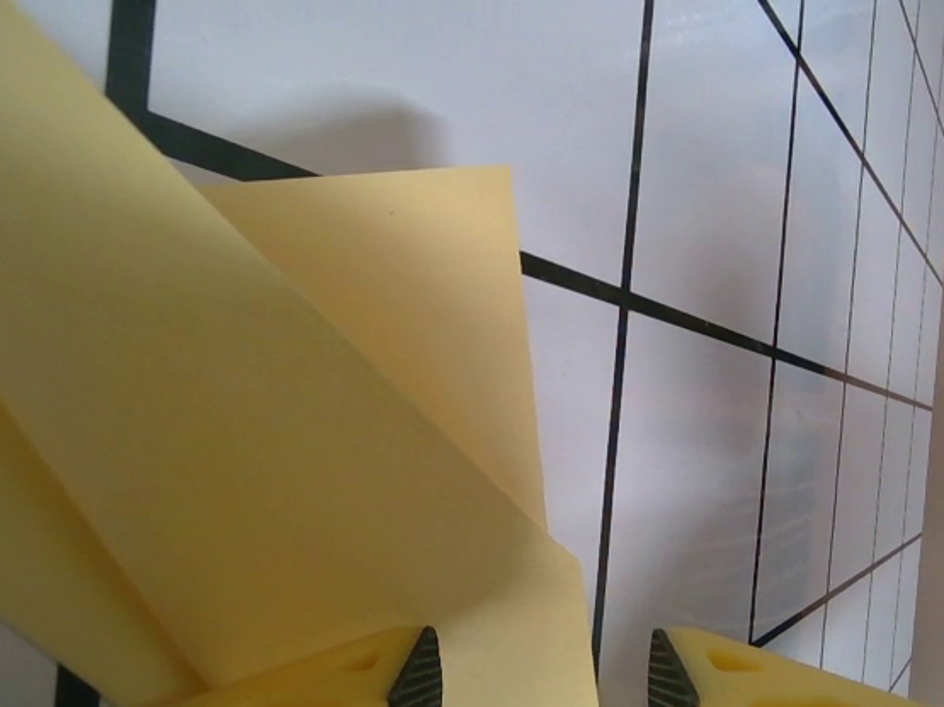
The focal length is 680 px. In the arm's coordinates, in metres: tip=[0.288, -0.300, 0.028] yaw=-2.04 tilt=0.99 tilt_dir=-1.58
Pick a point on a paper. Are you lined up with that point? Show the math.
Paper: at (286, 510)
Where the gripper would land, going straight down: (460, 629)
Gap right in the picture ≈ -0.027 m
Gap up in the picture ≈ 0.023 m
Picture right, in the arm's axes = (cos(yaw), sin(yaw)) = (cos(-2.04), sin(-2.04)) = (-0.452, -0.892)
Picture up, in the arm's axes = (-sin(yaw), cos(yaw)) = (0.892, -0.452)
Move = gap right * picture right + gap up * picture up = -0.027 * (-0.452, -0.892) + 0.023 * (0.892, -0.452) = (0.033, 0.014) m
New position = tip + move = (0.288, -0.300) + (0.033, 0.014) = (0.321, -0.286) m
Distance to move = sqrt(0.033^2 + 0.014^2) = 0.036 m
Lined up (within 0.02 m)? 0.036 >= 0.02, so no
